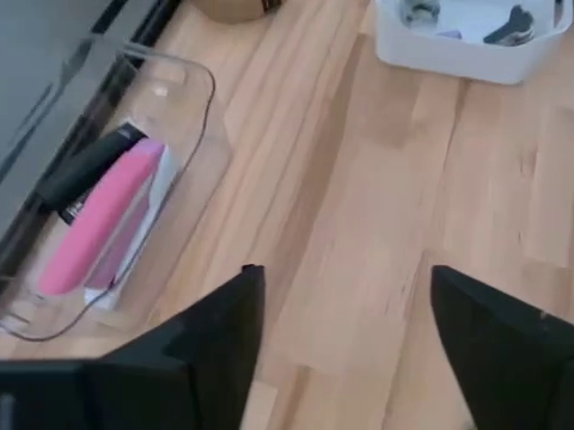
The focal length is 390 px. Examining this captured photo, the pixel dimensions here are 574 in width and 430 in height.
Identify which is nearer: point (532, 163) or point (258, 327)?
point (258, 327)

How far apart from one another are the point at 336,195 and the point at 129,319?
236 mm

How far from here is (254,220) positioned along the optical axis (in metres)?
0.403

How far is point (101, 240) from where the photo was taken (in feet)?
1.111

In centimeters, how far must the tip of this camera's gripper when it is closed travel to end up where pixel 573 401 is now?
6.0

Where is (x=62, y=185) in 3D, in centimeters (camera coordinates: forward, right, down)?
(38.5, -21.4, -2.8)

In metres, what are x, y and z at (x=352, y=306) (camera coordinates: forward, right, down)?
(0.359, 0.061, 0.086)

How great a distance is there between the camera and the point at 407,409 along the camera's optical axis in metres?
0.321

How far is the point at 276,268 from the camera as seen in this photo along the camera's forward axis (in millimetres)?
381

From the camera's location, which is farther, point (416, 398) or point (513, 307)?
point (416, 398)

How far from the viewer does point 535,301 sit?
1.114 ft

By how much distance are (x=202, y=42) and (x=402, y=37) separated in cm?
25.4

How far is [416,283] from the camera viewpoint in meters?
0.359

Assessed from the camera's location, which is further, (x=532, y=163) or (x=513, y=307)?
(x=532, y=163)

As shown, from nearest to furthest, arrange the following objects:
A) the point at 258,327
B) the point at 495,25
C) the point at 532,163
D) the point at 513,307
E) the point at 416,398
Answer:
the point at 513,307, the point at 258,327, the point at 416,398, the point at 532,163, the point at 495,25

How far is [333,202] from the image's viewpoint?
1.315 ft

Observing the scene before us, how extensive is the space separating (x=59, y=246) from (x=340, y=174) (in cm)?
26.5

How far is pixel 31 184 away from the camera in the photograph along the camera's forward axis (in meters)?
0.428

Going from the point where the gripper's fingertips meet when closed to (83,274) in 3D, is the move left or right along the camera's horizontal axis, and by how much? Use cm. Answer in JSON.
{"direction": "left", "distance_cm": 18.4}

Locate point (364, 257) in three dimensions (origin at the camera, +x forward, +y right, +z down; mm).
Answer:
(375, 76, 42)

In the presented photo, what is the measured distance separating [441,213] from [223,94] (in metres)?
0.287

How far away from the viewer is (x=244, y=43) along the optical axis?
500mm

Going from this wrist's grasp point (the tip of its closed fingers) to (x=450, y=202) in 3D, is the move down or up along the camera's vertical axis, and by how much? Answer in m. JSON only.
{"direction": "up", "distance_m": 0.033}

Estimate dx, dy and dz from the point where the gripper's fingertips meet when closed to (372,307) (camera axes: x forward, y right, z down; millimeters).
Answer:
(248, 62, 66)

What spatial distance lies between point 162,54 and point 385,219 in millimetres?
354

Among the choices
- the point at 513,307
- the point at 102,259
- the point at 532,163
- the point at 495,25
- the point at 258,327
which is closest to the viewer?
the point at 513,307

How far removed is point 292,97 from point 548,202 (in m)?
0.301
